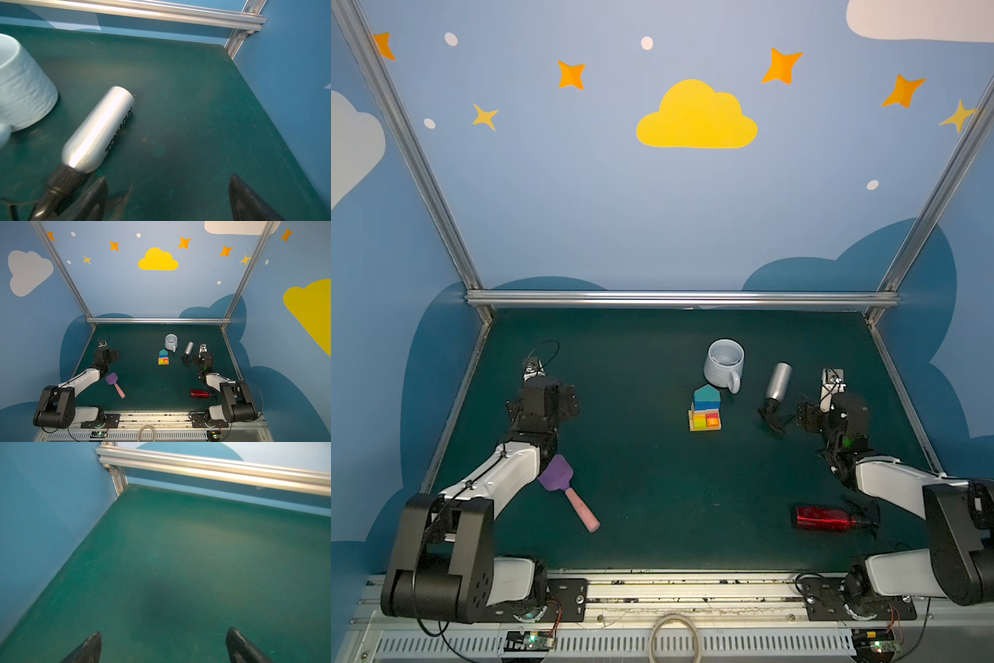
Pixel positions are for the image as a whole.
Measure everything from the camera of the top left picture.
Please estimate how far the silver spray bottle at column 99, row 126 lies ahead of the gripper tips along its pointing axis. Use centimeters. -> 7.7 centimeters
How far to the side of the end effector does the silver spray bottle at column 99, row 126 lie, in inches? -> 3.1 inches left
